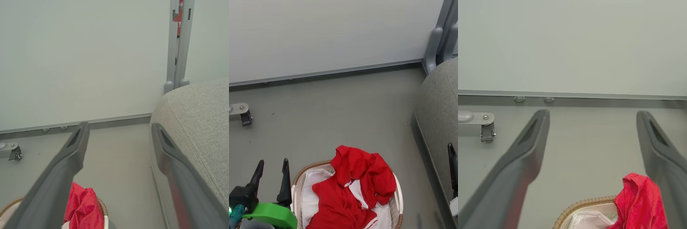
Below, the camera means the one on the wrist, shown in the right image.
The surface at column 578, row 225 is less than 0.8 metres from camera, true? Yes.
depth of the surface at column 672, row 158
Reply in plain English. It's about 0.072 metres away.
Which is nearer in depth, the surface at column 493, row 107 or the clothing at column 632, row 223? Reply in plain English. The closer one is the clothing at column 632, row 223.
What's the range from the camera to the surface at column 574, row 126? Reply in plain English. The surface at column 574, row 126 sits about 0.740 metres away.
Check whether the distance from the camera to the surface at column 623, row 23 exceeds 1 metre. No.
